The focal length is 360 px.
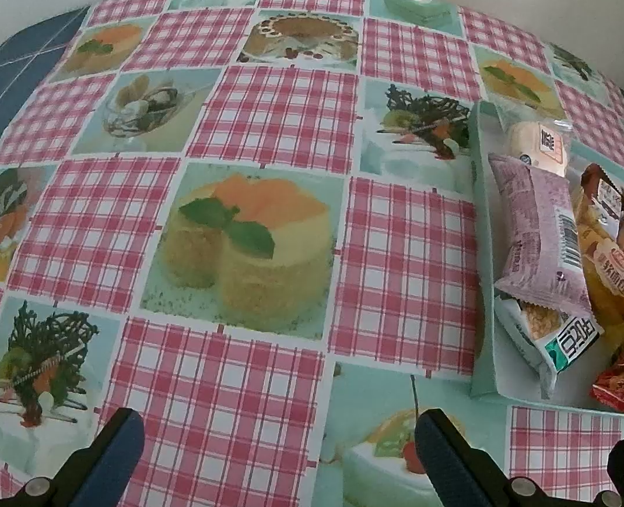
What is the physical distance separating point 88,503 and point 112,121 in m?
0.31

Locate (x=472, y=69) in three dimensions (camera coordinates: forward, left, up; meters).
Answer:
(0.326, -0.175, 0.206)

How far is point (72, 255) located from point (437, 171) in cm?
27.3

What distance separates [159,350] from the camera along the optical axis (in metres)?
0.19

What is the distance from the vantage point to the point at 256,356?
19.0 centimetres

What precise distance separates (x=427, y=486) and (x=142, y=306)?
19.8cm

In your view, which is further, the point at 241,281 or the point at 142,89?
the point at 142,89

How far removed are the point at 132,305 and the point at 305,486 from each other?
0.485 ft

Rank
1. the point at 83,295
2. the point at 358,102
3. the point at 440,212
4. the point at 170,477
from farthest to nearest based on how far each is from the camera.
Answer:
the point at 358,102 > the point at 440,212 > the point at 83,295 > the point at 170,477

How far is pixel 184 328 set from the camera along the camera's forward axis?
195mm

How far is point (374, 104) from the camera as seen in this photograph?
0.28 metres

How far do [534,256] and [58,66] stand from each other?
1.735 ft

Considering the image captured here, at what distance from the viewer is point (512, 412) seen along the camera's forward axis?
0.18m

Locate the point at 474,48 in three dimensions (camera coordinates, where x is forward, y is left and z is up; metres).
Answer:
(0.340, -0.192, 0.247)

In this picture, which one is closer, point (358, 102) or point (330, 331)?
point (330, 331)

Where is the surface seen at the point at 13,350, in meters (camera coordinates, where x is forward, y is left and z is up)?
(0.180, 0.208, -0.059)

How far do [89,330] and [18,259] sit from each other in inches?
4.02

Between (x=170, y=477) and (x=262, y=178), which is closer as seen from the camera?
(x=170, y=477)

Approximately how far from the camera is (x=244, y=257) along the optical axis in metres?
0.22

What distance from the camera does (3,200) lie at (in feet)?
0.78

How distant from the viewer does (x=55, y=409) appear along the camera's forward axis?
164 mm

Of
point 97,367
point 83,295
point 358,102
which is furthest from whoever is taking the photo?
point 358,102

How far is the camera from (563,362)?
164mm
